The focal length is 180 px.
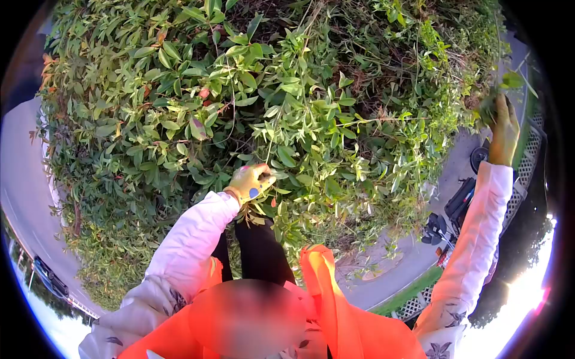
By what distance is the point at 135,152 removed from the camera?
35.4 centimetres

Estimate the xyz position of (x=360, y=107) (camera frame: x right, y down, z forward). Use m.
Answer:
(0.395, -0.328, 0.787)

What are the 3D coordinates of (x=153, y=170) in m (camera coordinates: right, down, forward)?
(-0.330, -0.014, 0.401)

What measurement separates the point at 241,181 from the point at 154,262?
0.26 m

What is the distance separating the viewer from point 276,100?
44.5 cm

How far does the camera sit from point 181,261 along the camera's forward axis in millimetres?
255

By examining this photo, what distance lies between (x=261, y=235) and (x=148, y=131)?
405 millimetres

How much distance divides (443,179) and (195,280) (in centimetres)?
205.4

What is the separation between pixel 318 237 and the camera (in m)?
1.15

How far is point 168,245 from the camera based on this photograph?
271 mm

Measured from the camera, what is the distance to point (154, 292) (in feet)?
0.57

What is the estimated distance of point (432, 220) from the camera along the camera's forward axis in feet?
4.44

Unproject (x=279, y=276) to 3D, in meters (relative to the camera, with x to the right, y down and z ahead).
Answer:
(0.001, 0.295, 0.479)

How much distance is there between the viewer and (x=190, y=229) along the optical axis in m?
0.31

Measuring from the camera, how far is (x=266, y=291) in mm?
254
